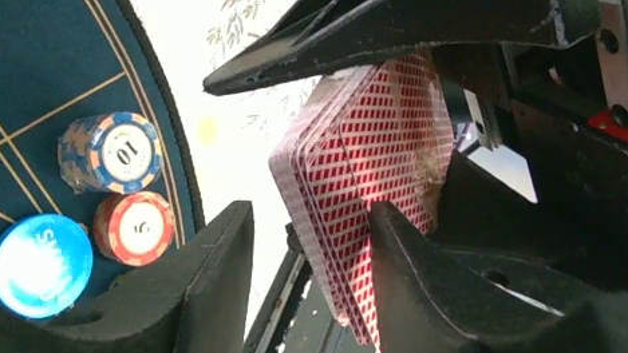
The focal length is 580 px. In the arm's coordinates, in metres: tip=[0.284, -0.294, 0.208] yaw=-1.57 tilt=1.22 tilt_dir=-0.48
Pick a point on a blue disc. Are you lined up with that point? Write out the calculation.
Blue disc: pixel (40, 264)
Where the gripper would land if lowered vertically: (312, 205)
Gap right in the image ≈ 0.021 m, after correcting for the viewing angle (in raw pixels, the point is left of the landing spot)
Gap up in the image ≈ -0.031 m
Image right, in the arm's axes = (cos(yaw), sin(yaw)) = (cos(-1.57), sin(-1.57)) = (0.001, -1.000)
Image up, in the arm's axes = (-sin(yaw), cos(yaw)) = (1.000, 0.001)
Move = gap right × image right + gap up × image up = 0.021 × (0.001, -1.000) + (-0.031) × (1.000, 0.001) = (-0.031, -0.021) m
Goal = tip + move = (0.284, -0.294) + (-0.031, -0.021) = (0.253, -0.315) m
Distance to move = √((-0.031)² + (-0.021)²) = 0.037 m
Lined up (within 0.02 m)? 0.037 ≥ 0.02, so no
